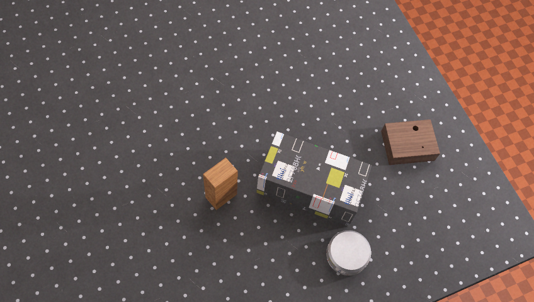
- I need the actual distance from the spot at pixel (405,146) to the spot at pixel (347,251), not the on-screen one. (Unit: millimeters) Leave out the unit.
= 270
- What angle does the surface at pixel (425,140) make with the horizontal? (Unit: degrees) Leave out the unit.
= 0
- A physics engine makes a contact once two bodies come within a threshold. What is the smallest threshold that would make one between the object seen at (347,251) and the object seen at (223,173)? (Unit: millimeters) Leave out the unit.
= 214
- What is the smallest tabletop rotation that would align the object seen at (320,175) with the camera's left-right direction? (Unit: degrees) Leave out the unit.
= 20
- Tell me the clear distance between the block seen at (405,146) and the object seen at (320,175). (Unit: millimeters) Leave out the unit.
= 72
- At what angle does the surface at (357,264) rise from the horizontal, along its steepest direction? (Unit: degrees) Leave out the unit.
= 1
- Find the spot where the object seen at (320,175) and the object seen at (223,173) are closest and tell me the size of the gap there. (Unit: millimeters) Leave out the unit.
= 41
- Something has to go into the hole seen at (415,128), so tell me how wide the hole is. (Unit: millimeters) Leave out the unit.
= 13
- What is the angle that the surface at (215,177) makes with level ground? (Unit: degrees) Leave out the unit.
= 0
